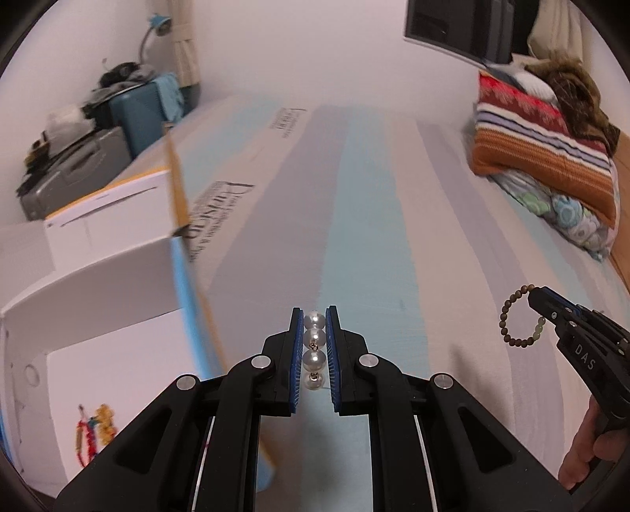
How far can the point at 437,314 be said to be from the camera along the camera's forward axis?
0.303 metres

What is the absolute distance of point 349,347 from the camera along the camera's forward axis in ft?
0.279

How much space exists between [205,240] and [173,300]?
0.139m

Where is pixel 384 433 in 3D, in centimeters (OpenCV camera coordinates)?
(1.7, 4.1, 4.5)

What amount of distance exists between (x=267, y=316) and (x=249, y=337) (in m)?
0.036

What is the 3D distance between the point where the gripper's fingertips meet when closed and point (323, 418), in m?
0.154

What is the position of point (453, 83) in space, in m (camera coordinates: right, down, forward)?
(0.644, -0.806, 0.750)

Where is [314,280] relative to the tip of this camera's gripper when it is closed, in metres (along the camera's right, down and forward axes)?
(0.002, -0.005, 0.203)

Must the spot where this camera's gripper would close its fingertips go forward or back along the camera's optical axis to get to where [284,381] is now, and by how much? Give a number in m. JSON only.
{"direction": "back", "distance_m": 0.061}

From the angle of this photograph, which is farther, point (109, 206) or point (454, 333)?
point (109, 206)

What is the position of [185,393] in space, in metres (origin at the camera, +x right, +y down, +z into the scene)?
(-0.037, 0.039, 0.055)

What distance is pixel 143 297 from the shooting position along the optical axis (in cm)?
23.6

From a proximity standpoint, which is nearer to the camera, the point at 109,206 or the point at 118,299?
the point at 118,299

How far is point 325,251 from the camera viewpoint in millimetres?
376

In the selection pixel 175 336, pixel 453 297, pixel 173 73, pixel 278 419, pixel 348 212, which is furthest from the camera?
pixel 173 73

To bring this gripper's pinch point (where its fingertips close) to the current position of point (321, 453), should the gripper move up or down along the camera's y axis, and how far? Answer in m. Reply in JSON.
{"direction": "down", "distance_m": 0.161}

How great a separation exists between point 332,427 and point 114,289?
0.282m

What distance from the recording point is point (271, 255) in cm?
36.2

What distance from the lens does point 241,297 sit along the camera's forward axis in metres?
0.305

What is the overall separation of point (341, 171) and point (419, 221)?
0.757 ft

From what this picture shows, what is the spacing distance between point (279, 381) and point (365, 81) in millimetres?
1153

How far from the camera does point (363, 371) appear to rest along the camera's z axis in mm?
70

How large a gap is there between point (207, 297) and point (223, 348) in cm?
7.8

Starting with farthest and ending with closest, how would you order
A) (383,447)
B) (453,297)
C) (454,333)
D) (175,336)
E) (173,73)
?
1. (173,73)
2. (453,297)
3. (454,333)
4. (175,336)
5. (383,447)

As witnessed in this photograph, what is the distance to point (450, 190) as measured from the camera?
57.5 cm

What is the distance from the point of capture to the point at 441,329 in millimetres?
286

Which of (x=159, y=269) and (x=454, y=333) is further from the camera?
(x=454, y=333)
